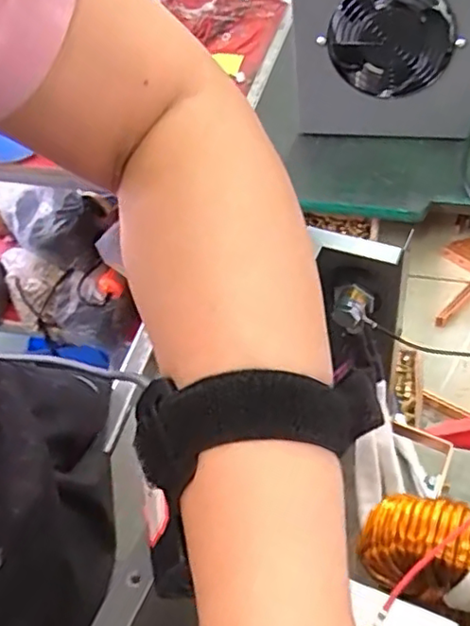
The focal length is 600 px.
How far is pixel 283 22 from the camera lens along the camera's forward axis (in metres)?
1.07

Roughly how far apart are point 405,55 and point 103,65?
570 mm

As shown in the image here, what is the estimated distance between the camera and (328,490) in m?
0.19

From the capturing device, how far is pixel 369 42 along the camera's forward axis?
26.92 inches

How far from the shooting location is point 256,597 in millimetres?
160

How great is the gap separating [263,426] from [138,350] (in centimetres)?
46.3

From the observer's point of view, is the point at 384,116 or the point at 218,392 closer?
the point at 218,392

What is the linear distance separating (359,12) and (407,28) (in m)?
0.06

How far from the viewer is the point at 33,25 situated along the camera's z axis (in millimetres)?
182

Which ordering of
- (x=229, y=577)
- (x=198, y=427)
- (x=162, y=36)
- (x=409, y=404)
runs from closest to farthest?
(x=229, y=577), (x=198, y=427), (x=162, y=36), (x=409, y=404)

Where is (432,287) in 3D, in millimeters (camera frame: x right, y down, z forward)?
(253, -32, 744)

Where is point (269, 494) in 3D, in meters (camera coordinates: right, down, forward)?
(0.011, 0.051, 0.174)

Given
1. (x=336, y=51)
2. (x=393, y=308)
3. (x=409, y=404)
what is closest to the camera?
(x=393, y=308)

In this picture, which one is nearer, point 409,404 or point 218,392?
point 218,392

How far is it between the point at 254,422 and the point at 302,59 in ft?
2.18

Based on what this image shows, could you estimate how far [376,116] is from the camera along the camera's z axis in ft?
2.50

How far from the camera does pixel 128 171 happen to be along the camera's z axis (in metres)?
0.23

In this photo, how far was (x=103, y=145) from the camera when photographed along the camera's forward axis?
221mm

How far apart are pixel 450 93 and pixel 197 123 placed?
0.61m

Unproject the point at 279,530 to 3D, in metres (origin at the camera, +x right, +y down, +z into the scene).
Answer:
(0.013, 0.060, 0.172)

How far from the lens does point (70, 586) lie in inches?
14.25

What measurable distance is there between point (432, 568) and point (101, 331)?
968 mm
